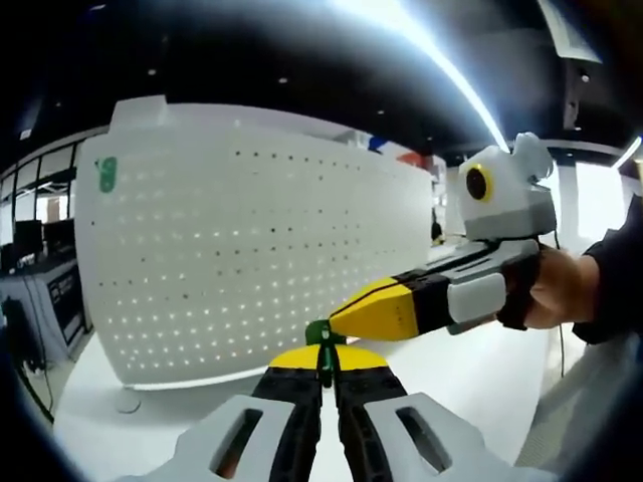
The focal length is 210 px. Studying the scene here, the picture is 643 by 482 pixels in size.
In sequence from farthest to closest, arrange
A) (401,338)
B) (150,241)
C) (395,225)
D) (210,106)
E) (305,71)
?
(210,106)
(305,71)
(395,225)
(150,241)
(401,338)

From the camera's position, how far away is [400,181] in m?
0.426

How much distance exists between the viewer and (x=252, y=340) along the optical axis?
0.283 metres

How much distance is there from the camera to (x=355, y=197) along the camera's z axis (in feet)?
1.175

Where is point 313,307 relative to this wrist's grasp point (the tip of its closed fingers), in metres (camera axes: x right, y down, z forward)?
(-0.016, 0.052, 0.214)

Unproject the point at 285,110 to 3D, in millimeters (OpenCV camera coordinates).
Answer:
(-564, -1910, 2578)

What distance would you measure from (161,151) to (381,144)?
13.830 feet

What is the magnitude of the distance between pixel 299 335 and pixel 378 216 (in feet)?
0.846

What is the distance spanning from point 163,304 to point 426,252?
0.572 meters

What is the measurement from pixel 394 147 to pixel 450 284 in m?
4.566

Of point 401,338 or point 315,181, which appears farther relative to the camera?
point 315,181

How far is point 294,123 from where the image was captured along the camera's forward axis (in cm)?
271.2

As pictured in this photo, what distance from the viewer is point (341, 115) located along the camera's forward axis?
2863 millimetres

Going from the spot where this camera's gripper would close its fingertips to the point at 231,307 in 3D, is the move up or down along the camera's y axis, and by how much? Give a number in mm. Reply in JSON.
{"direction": "down", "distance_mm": 35}

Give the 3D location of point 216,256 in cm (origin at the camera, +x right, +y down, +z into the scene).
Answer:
(-13.8, 1.5, 24.5)

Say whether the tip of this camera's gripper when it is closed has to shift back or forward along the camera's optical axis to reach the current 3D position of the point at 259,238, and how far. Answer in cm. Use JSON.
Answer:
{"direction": "forward", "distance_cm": 15.1}

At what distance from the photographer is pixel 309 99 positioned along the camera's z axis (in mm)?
2402

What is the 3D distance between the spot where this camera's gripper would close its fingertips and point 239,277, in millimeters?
180

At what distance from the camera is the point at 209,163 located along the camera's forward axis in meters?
0.224

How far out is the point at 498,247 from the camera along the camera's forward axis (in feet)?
0.341

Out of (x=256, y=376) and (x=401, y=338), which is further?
(x=256, y=376)

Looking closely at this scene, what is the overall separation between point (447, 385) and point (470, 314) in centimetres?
26.6

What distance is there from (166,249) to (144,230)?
0.127ft

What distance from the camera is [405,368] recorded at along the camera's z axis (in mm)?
301

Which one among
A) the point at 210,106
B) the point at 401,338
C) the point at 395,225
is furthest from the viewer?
the point at 210,106

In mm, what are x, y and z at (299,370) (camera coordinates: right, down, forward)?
(-11, 52, 78)

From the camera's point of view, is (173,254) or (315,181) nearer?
(173,254)
